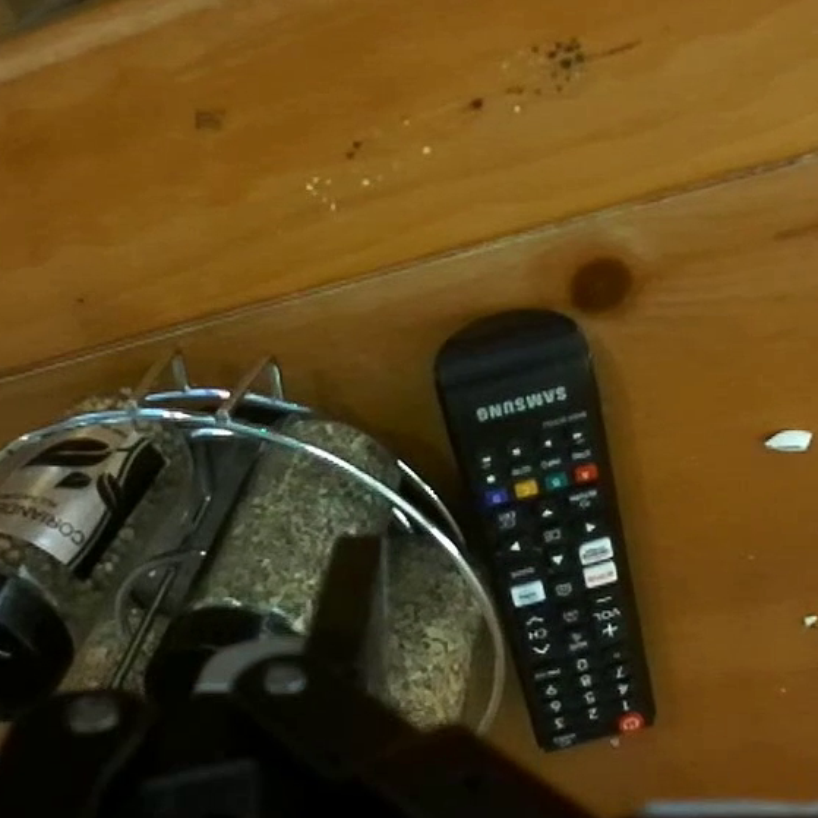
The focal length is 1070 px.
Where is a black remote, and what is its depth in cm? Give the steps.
Pixel: (548, 531)
Endpoints: (481, 541), (619, 512)
Size in pixels = √((619 − 481)² + (541 − 512)²) = 141 px
True size ≈ 4.2 cm
Depth = focal length × true size / size in pixels = 1070 × 4.2 / 141 = 31.9 cm
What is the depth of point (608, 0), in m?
0.254
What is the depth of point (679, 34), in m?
0.256
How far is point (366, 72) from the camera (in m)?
0.272
